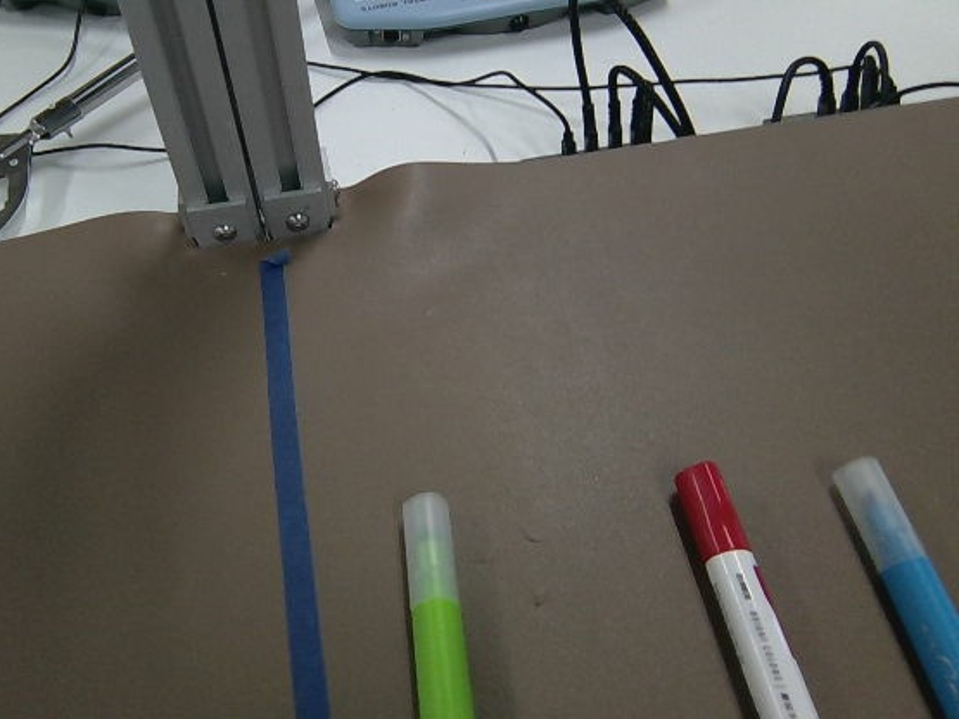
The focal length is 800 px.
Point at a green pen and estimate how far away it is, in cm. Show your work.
Pixel: (443, 676)
Endpoints: (411, 609), (459, 604)
Span in the image = sqrt((459 - 411)^2 + (609 - 604)^2) = 48 px
Real span: about 1.5 cm
Depth = focal length * real span / span in the image = 800 * 1.5 / 48 = 25.0 cm
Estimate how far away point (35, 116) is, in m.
0.582
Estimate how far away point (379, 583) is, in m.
0.260
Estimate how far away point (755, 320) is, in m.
0.326
